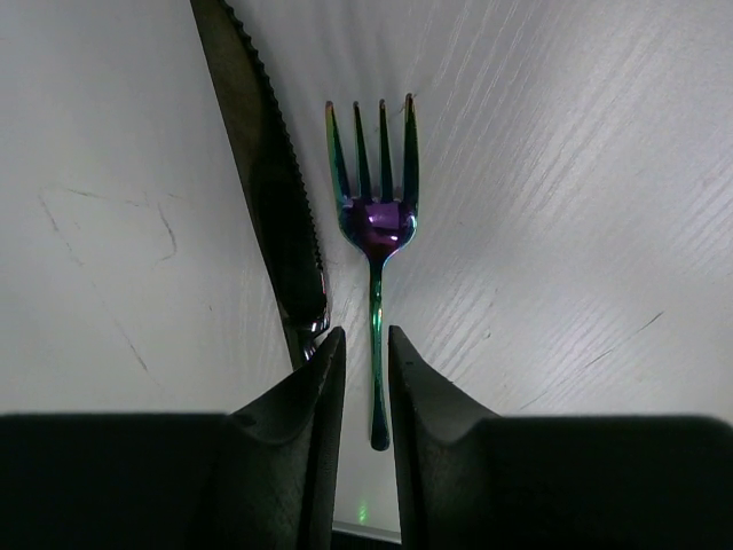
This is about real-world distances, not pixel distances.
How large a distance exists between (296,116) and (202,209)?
0.154ft

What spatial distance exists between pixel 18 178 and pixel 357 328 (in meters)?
0.121

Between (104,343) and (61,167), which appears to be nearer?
(61,167)

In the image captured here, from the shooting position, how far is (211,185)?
13.0 centimetres

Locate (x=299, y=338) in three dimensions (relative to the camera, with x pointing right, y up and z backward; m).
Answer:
(-0.028, -0.023, -0.175)

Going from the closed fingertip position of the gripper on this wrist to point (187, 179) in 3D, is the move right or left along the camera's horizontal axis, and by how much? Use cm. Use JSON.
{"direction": "left", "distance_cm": 5.2}

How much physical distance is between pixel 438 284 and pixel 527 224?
37 mm

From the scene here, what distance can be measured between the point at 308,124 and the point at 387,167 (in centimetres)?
2.3

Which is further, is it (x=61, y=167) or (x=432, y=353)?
(x=432, y=353)

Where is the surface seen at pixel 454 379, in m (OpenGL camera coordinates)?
(0.036, -0.044, -0.195)

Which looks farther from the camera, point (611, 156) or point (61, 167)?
point (61, 167)

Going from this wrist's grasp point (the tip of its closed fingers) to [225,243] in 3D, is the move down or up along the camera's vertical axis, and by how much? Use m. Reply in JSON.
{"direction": "up", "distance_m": 0.029}

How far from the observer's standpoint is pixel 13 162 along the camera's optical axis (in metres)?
0.131

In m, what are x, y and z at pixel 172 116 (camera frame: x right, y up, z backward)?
(-0.051, 0.042, -0.115)

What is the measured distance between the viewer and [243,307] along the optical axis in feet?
0.568

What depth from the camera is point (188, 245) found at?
151 mm

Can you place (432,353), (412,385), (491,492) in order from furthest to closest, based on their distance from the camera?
(432,353) > (412,385) > (491,492)

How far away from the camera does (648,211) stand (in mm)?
121

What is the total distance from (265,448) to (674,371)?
18.5 cm

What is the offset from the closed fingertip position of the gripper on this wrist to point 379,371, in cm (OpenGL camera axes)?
(0.6, -2.3, -4.4)

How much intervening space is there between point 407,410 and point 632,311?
0.109 metres

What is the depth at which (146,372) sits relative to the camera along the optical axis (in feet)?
0.729

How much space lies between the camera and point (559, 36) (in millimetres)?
92

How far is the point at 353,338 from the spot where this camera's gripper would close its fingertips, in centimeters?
3.1

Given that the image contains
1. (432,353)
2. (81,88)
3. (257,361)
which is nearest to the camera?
(81,88)

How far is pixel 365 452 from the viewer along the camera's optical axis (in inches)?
10.43

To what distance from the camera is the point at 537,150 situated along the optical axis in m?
0.112
